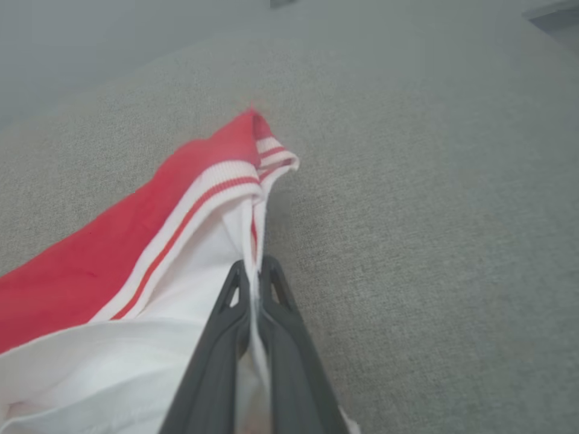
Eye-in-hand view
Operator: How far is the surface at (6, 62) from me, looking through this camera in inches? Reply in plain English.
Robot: I'd estimate 18.2 inches.
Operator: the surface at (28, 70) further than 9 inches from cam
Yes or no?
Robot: yes
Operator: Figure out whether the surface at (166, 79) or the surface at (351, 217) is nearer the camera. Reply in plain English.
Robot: The surface at (351, 217), I think.
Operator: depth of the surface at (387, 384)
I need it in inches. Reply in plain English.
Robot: Estimated at 4.8 inches.
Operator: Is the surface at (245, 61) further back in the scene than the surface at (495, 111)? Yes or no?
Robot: yes
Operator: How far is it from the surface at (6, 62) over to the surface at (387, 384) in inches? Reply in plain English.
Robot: Roughly 29.1 inches in a straight line.
